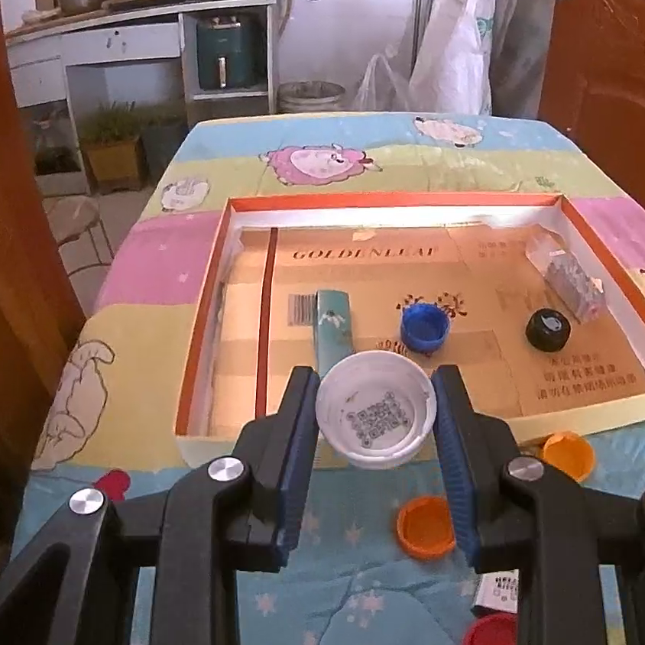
Which way should the wrist shift in the image, right or left, to go from hovering above the white cap near [375, 405] to hovering above the small black cap near [549, 325]? Right.
If a bug swapped left and right in a detector, which object would it wrongly call the left one, the small black cap near [549, 325] or the white cap near [375, 405]? The small black cap.
Would an on-camera flash light the white cap near [375, 405] less strongly than the small black cap near [549, 325]? No.
For the white cap near [375, 405] and the small black cap near [549, 325] to be equally far from the camera by moving only the white cap near [375, 405], should the white cap near [375, 405] go toward the camera or away from the camera? Away from the camera.
